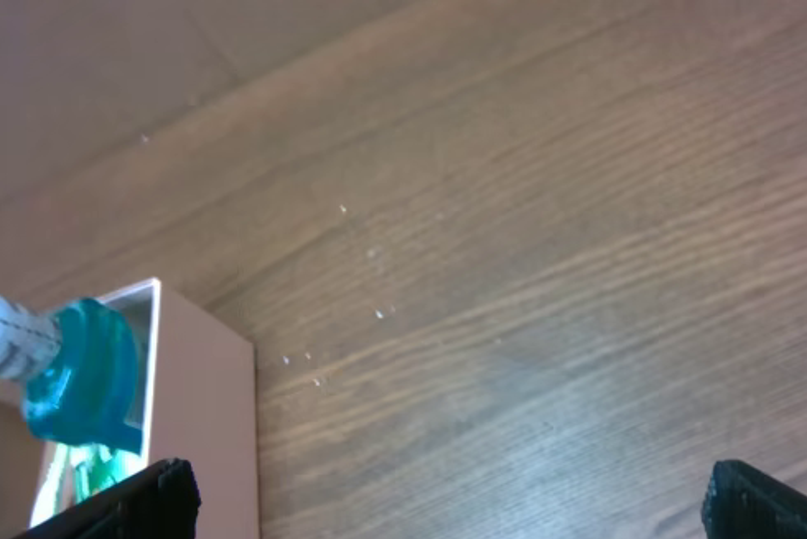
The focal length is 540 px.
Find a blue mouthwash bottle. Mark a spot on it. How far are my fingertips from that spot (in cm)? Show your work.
Where the fingertips would meet: at (442, 491), depth ≈ 9.5 cm
Blue mouthwash bottle: at (61, 353), depth ≈ 25.9 cm
Forward = object depth - fingertip depth = 25.9 - 9.5 = 16.4 cm
Right of the fingertips ≈ -18.6 cm
Down from the fingertips ≈ -0.6 cm
Distance = √(forward² + right² + down²) = √(16.4² + (-18.6)² + (-0.6)²) = 24.8 cm
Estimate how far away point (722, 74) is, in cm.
40.3
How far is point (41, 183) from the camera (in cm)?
59.8
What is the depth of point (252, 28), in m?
0.541
